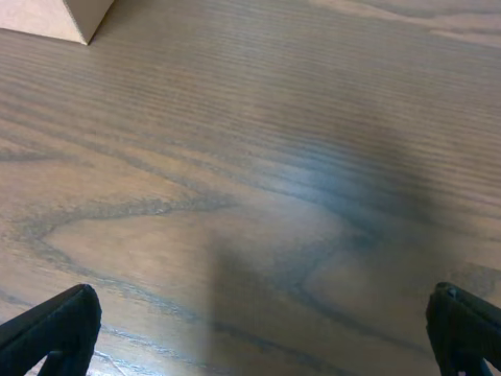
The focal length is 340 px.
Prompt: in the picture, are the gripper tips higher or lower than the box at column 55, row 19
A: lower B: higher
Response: A

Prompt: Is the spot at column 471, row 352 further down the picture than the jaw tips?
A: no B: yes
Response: B

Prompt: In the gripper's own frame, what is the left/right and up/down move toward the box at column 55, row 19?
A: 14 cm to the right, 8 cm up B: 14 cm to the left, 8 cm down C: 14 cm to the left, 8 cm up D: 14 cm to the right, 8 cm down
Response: C

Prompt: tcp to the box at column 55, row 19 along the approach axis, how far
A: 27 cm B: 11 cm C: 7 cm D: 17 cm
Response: D

